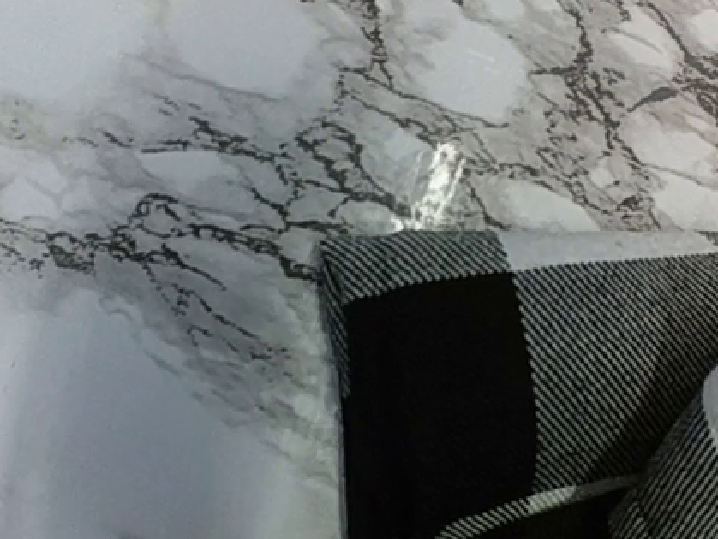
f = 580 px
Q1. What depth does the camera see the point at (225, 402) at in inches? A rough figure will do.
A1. 4 in

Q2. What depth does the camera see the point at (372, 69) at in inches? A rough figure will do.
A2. 4 in

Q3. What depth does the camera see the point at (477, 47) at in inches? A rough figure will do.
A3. 4 in

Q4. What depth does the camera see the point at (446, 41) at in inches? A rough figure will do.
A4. 4 in

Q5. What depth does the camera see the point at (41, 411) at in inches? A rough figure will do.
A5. 4 in

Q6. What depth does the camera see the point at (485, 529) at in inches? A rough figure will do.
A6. 3 in

